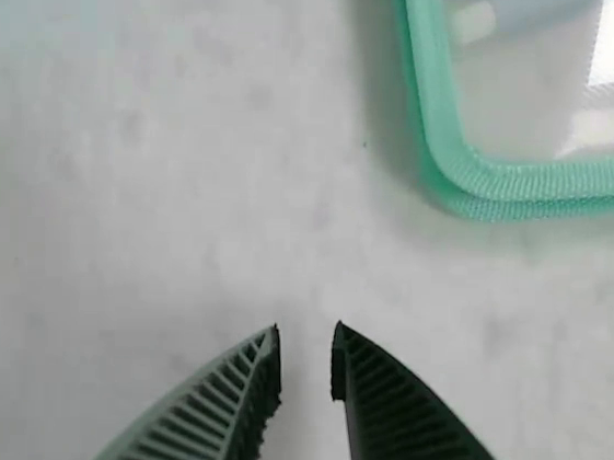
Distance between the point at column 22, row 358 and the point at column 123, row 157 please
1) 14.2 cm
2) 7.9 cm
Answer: 2
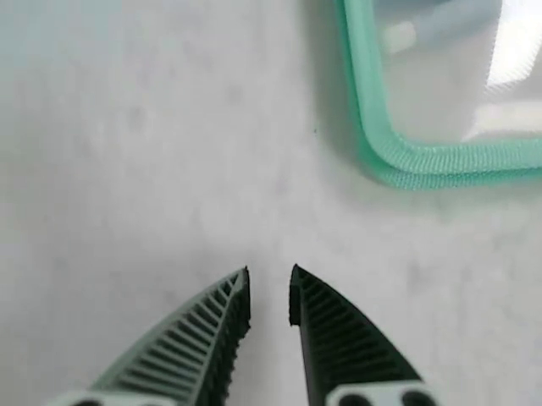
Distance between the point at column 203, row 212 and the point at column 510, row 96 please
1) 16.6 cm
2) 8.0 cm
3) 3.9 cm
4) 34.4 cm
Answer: 1
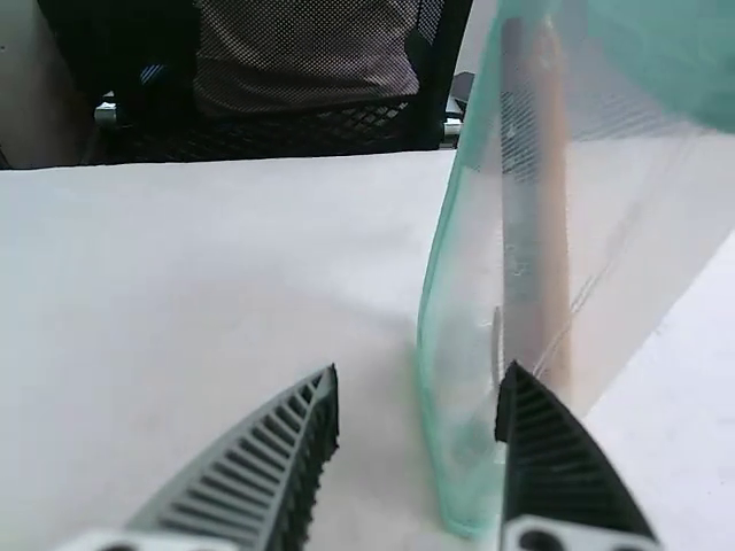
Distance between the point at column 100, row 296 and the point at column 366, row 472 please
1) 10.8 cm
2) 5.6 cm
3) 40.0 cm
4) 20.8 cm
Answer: 4
